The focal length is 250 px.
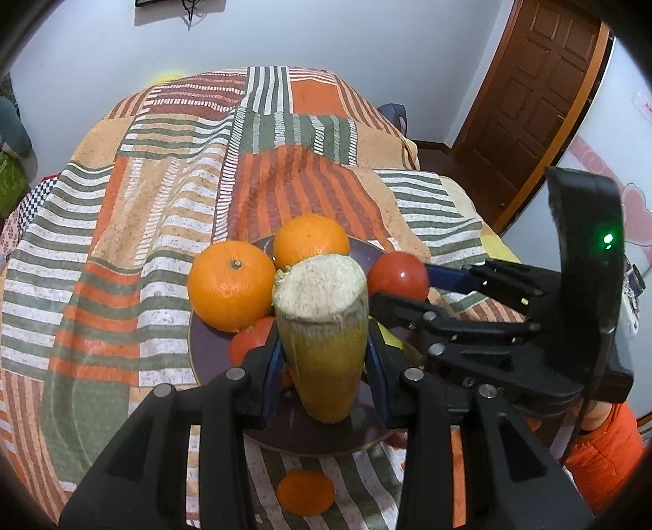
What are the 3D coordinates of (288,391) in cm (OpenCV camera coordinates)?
(-2.7, 8.9, 15.6)

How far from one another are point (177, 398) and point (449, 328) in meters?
0.122

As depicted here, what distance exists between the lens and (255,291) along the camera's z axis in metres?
0.157

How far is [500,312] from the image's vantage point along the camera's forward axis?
23.6 cm

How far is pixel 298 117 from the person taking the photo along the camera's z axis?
38.4cm

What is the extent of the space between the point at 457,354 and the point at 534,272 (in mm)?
108

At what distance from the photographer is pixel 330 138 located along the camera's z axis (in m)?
0.372

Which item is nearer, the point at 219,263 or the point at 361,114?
the point at 219,263

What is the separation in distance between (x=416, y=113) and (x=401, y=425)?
1.990 meters

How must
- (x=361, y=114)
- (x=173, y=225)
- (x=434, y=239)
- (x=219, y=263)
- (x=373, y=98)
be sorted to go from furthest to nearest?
(x=373, y=98) → (x=361, y=114) → (x=434, y=239) → (x=173, y=225) → (x=219, y=263)

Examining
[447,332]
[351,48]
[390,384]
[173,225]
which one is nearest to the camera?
[390,384]

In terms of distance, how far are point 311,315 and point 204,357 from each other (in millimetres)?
124

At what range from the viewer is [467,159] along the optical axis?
5.757ft

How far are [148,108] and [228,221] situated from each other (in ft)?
1.031

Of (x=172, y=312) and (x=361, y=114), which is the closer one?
(x=172, y=312)

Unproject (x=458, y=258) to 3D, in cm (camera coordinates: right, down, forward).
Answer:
(16.4, -0.6, 28.2)

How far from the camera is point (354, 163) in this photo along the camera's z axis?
1.297 ft

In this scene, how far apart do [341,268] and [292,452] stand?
122 millimetres

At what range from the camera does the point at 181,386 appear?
13.8 cm

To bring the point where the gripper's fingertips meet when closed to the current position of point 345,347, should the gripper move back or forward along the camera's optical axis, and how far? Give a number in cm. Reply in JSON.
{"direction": "back", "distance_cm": 4.8}

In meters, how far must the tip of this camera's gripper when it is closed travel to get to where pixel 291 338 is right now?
0.050

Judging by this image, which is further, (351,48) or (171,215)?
(351,48)

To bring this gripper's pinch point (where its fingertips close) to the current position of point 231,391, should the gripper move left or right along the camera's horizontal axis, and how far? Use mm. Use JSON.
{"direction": "left", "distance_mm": 29}

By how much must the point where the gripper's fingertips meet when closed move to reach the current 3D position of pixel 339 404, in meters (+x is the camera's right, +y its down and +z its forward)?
(0.007, 0.039, -0.015)

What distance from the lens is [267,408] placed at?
0.069 metres

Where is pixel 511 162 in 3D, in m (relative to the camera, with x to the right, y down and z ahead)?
(1.383, -0.748, 1.387)

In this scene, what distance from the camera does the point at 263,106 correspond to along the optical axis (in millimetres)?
387
